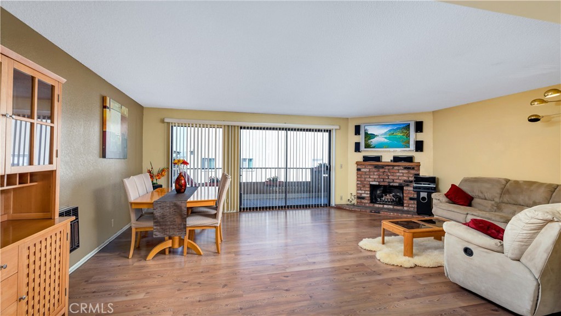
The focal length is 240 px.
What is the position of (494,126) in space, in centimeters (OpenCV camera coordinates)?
(395, -58, 444)

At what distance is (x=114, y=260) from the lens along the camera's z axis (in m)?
3.03

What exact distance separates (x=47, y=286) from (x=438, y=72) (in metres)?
4.46

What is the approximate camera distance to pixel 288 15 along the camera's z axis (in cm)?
190

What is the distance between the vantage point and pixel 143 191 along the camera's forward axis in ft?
12.6

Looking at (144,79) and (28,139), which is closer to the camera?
(28,139)

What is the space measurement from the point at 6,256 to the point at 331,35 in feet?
9.01

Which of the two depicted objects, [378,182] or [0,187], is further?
[378,182]

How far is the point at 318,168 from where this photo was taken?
21.4ft

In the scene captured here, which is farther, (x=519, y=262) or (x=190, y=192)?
(x=190, y=192)

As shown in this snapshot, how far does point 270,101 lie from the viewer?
4719mm

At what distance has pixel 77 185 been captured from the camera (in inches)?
113

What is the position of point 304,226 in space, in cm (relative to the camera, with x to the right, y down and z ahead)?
(46, 132, 465)

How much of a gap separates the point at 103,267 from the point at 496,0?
13.7 ft

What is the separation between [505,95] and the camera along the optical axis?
426cm

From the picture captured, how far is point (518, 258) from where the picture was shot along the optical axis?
199 cm

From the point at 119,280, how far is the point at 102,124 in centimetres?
216

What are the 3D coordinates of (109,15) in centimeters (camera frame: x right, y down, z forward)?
(-135, -112, 190)

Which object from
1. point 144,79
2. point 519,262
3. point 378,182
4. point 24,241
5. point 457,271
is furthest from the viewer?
point 378,182

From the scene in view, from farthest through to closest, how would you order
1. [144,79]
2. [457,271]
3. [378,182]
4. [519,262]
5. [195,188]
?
[378,182] > [195,188] > [144,79] > [457,271] > [519,262]

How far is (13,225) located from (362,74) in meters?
3.72

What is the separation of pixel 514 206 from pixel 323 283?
11.6ft

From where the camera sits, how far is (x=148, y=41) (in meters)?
2.33
